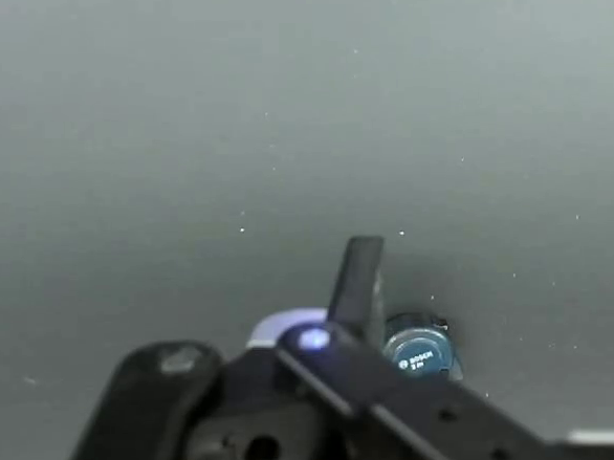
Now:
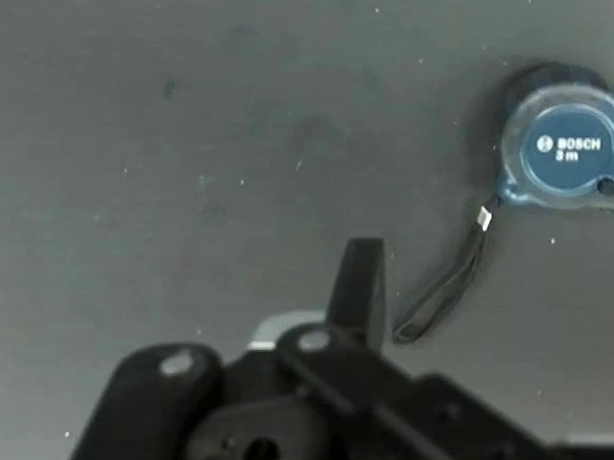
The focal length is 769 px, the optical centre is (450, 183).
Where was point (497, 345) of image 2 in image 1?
out of view
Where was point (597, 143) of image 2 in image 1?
[431, 353]
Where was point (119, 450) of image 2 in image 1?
on the gripper
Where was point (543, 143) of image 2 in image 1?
[401, 365]
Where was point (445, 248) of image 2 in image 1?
hidden
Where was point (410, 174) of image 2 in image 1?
hidden
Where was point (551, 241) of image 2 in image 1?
hidden
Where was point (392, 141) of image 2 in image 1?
hidden
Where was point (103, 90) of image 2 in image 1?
hidden
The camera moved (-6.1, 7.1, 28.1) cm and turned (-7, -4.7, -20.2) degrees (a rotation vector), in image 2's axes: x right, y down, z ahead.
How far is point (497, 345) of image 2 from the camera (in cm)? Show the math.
In image 1: out of view, so can't triangulate
Depth by eye ≈ 40.2 cm
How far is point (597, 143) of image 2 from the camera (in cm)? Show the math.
In image 1: (431, 353)
Lens distortion: small
With the camera's turn undone = (431, 353) rotated by (7, 4.7, 20.2) degrees = (452, 253)
Disparity in x = 452 - 597 = -145 px
Pixels from centre = 452 - 450 = 2 px
Depth = (focal length × move right - pixels from centre × move ahead) / disparity = (769 × (-6.1) - 2 × 28.1) / (-145) = (-4690.9 - 56.2) / (-145) = -4747.1 / (-145) = 32.7 cm
